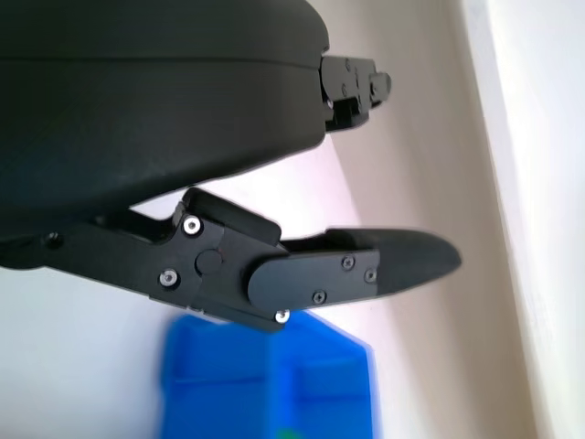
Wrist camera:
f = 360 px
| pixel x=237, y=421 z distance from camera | 178 mm |
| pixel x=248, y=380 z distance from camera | 183 mm |
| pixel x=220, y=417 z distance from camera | 183 mm |
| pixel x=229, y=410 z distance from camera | 183 mm |
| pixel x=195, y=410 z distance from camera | 193 mm |
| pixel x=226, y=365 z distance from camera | 194 mm |
